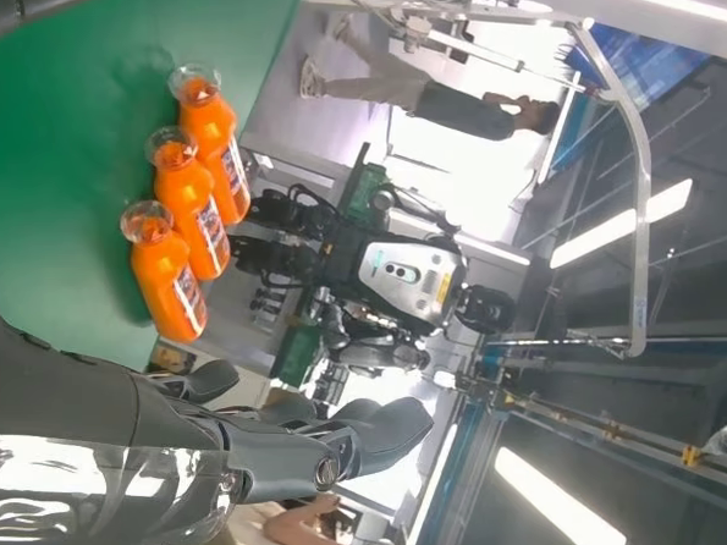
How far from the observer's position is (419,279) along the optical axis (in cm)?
174.0

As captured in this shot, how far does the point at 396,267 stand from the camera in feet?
5.69

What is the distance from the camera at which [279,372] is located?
2.08 metres

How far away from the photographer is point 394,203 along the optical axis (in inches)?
74.86
